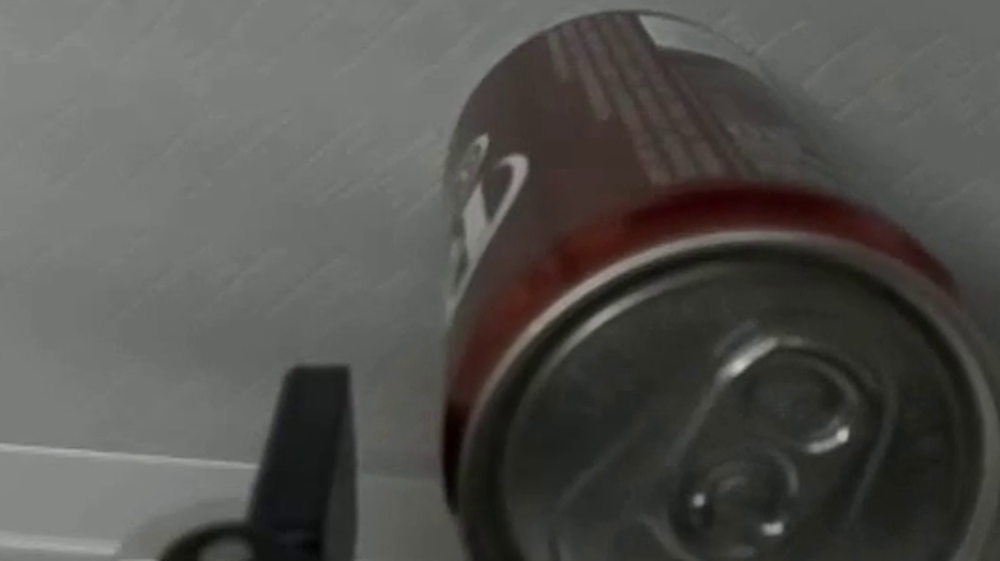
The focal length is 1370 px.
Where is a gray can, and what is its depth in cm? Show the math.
Location: (723, 402)
Opposite edges: (449, 379), (978, 336)
Apparent size = √((978 − 449)² + (379 − 336)²) = 531 px
Real size ≈ 4.9 cm
Depth = focal length × real size / apparent size = 1370 × 4.9 / 531 = 12.6 cm
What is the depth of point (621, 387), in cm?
12.7
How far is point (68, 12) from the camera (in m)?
0.22
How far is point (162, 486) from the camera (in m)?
0.24
